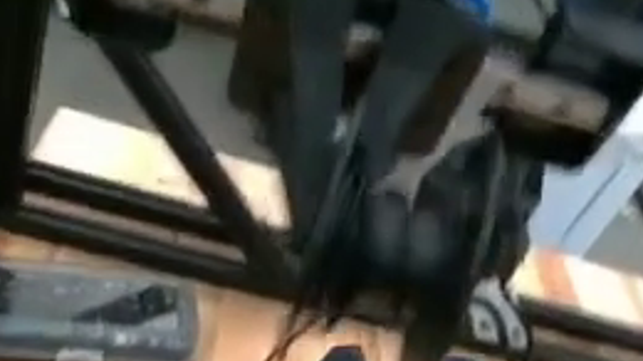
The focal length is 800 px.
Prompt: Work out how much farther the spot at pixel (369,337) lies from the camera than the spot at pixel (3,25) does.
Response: 13.2cm.

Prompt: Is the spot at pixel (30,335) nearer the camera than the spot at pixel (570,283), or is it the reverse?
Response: The spot at pixel (30,335).

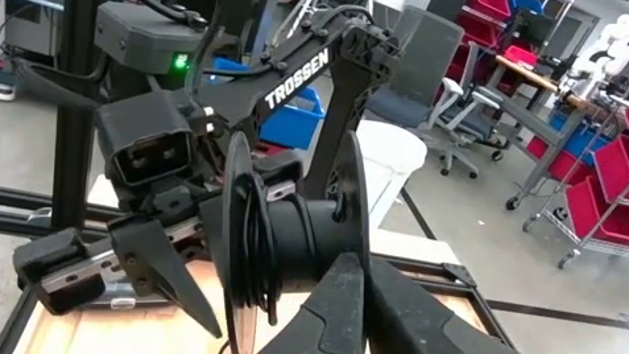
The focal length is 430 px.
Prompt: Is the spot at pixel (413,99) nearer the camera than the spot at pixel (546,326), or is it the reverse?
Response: The spot at pixel (546,326).

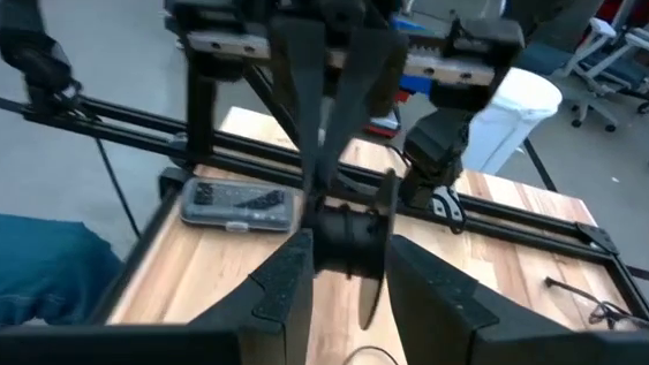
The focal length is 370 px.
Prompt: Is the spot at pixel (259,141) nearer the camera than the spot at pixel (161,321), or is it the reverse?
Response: The spot at pixel (161,321).

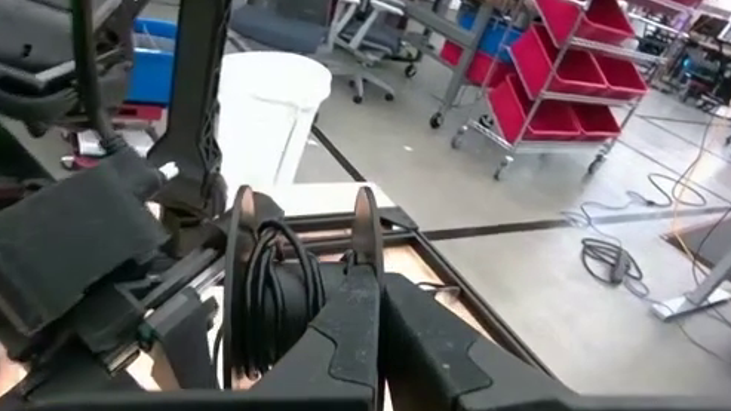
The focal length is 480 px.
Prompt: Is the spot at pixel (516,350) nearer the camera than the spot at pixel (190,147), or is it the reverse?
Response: The spot at pixel (190,147).

